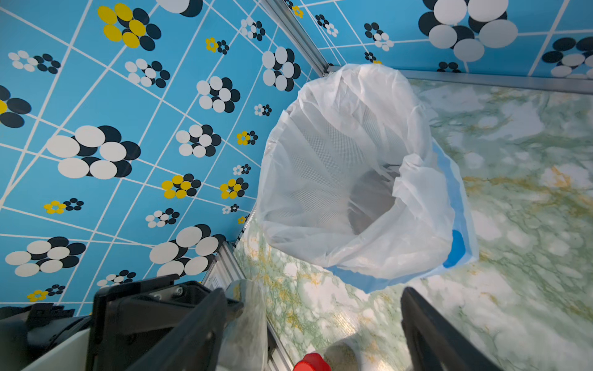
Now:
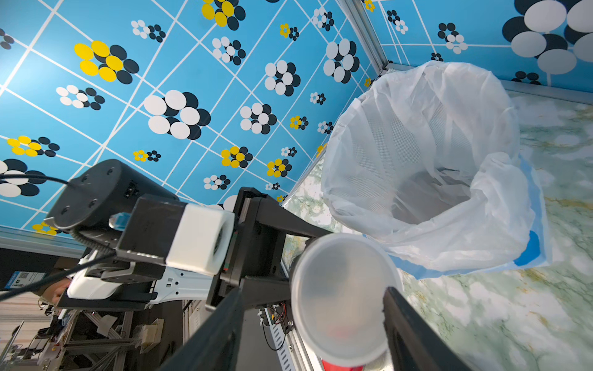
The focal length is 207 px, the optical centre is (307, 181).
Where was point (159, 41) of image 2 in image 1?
[53, 72]
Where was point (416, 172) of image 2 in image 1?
[365, 172]
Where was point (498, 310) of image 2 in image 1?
[455, 297]
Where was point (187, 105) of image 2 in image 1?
[107, 140]
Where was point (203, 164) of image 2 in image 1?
[141, 202]
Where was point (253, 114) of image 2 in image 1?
[192, 137]
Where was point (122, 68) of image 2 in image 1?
[7, 109]
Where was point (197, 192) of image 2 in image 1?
[140, 233]
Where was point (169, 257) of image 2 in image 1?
out of view
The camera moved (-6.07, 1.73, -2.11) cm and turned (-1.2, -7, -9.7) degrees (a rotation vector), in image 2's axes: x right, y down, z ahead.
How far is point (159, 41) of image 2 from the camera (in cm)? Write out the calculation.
Same point in image 1: (53, 72)
Lens distortion: small, but non-square pixels can throw off triangulation
Depth by eye ≈ 47.4 cm
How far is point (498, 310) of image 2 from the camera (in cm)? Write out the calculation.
Same point in image 1: (455, 297)
Lens distortion: small, but non-square pixels can throw off triangulation
Depth by eye ≈ 34.0 cm
